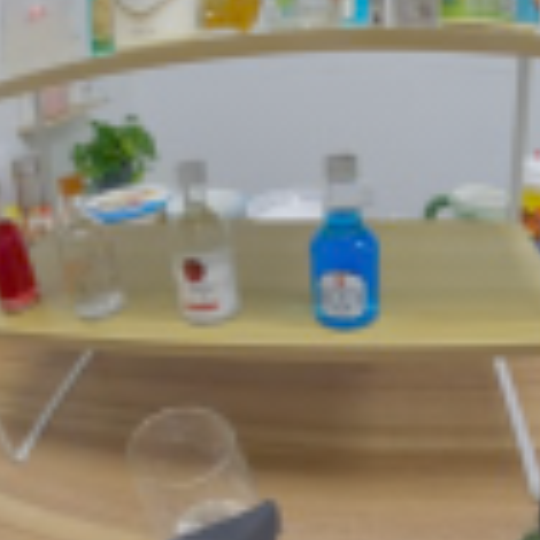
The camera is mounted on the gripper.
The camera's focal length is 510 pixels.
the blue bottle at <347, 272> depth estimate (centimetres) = 27.6
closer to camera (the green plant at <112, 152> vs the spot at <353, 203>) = spot at <353, 203>
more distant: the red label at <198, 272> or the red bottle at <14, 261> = red bottle
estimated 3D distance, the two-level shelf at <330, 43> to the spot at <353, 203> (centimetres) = 9.5
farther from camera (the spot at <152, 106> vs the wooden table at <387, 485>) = spot at <152, 106>
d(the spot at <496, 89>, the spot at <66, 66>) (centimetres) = 197.3
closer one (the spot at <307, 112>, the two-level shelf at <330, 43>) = two-level shelf at <330, 43>
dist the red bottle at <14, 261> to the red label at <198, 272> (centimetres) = 16.3
